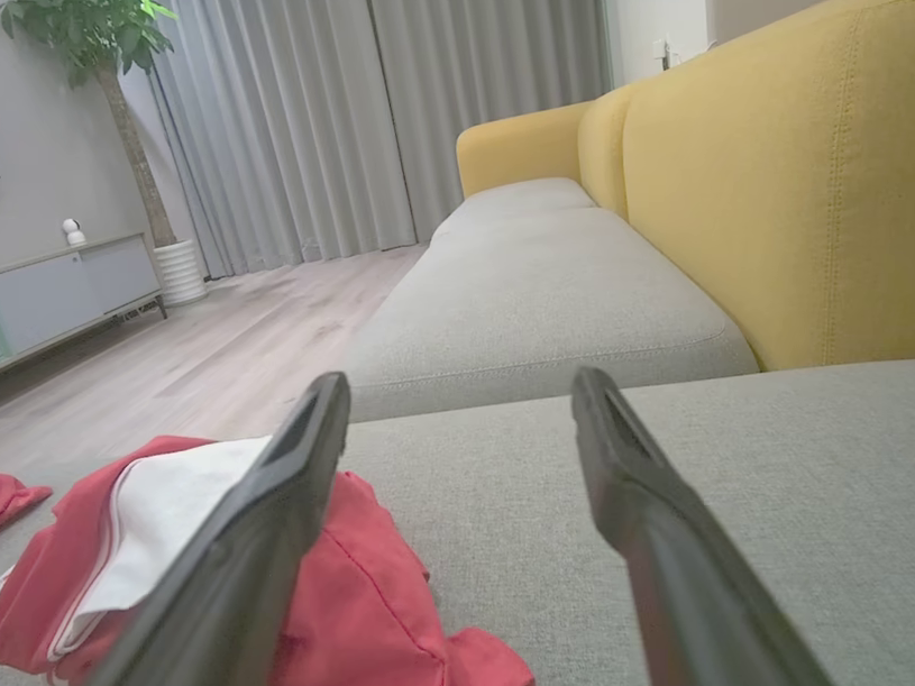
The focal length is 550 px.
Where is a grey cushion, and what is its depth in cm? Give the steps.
Pixel: (539, 294)
Opposite edges: (363, 327), (696, 286)
Span in pixels = √((696 - 363)² + (327 - 286)²) = 336 px
Real span ≈ 50.6 cm
Distance = focal length · real span / span in pixels = 550 · 50.6 / 336 = 82.8 cm
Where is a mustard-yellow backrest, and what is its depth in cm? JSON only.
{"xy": [884, 159], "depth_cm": 49.2}
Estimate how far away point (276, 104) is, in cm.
376.4
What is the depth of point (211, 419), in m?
1.600
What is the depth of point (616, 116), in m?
1.629
